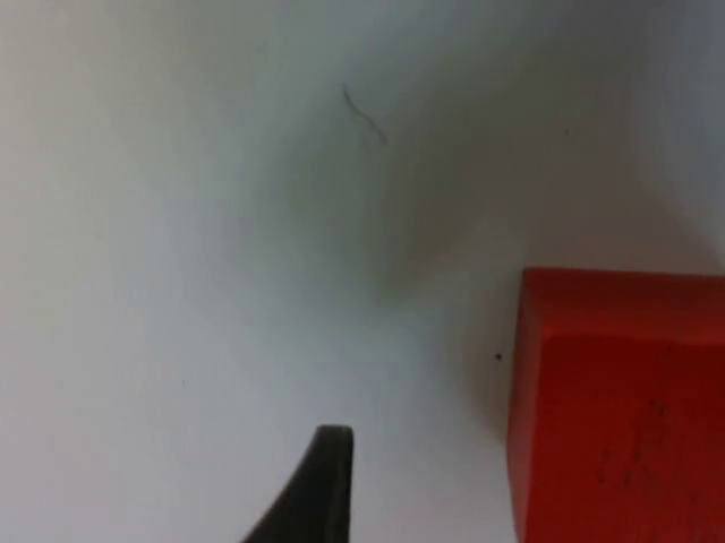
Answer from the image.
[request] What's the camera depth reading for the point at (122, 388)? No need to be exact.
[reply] around 20 centimetres
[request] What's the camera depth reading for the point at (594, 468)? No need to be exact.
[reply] around 13 centimetres
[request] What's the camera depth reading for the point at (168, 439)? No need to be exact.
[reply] around 20 centimetres
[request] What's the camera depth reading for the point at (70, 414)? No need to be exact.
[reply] around 20 centimetres
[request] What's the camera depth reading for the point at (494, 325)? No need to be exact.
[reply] around 18 centimetres
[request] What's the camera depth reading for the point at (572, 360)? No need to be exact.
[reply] around 13 centimetres
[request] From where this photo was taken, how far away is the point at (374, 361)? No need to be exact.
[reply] around 18 centimetres
